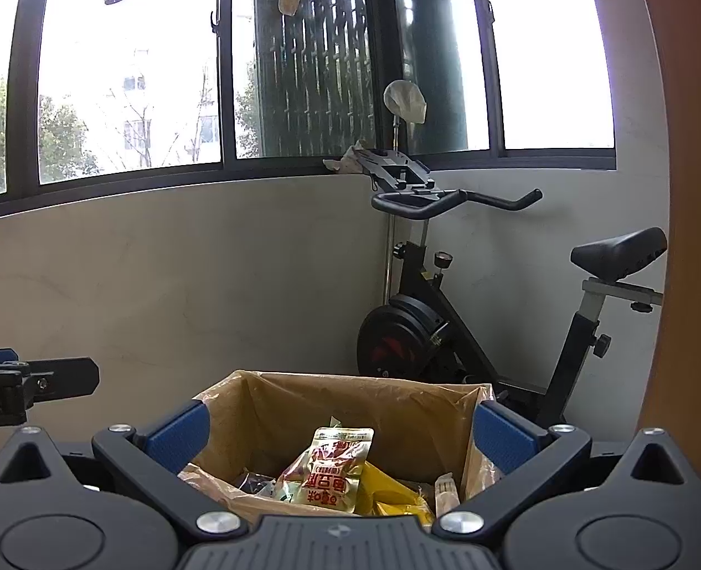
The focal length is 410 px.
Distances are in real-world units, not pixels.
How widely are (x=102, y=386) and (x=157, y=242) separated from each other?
19.10 inches

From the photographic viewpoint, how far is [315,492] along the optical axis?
1.046 ft

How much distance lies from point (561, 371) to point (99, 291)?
1.280 meters

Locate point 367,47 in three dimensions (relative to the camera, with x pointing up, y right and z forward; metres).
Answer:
(1.143, 0.086, 1.756)

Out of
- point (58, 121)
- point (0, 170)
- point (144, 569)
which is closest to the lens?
point (144, 569)

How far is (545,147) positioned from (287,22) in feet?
3.863

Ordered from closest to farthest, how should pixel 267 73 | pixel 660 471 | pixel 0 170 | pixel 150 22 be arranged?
pixel 660 471, pixel 0 170, pixel 150 22, pixel 267 73

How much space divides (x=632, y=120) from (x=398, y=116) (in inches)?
37.16

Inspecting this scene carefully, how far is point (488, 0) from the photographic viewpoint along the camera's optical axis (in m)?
1.264

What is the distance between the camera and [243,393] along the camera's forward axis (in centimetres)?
47.5

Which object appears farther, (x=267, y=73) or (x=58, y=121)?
(x=267, y=73)

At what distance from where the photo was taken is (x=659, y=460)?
0.209 ft

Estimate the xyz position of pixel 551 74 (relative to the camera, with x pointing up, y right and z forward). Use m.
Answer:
(0.728, 0.689, 1.168)

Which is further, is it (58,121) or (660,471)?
(58,121)

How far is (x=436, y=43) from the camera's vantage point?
5.096ft

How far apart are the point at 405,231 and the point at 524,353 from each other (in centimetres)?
66.3

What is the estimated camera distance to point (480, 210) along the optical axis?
1354mm

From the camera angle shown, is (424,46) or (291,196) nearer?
(291,196)

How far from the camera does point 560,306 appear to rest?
1.154 metres

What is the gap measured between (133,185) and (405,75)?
4.114ft

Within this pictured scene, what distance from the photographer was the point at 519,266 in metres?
1.261

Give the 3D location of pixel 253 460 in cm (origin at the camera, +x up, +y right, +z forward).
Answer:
(-22.1, -12.2, 48.1)

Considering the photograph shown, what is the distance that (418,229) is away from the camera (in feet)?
4.129
